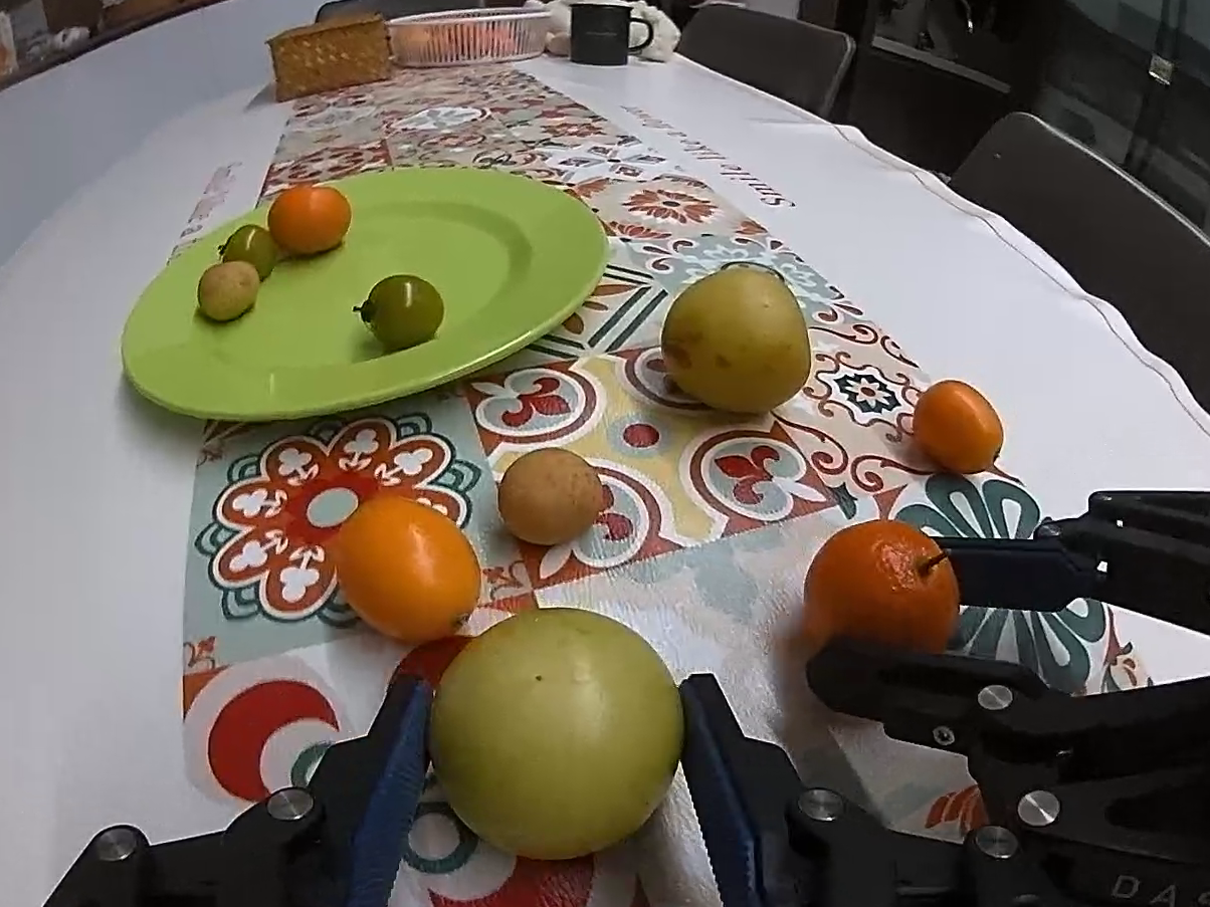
Of the two objects, the small brown fruit at pixel (551,496) and the yellow pear at pixel (734,338), the one that is longer in reality is the yellow pear.
Horizontal move in the image needed to bring the orange kumquat at pixel (409,567) to the yellow pear at pixel (734,338): right.
The small brown fruit at pixel (551,496) lies, in relation to the yellow pear at pixel (734,338), on the left side of it in the image.
The side of the image the orange kumquat at pixel (409,567) must move toward to reach the patterned runner at pixel (772,471) is the right.
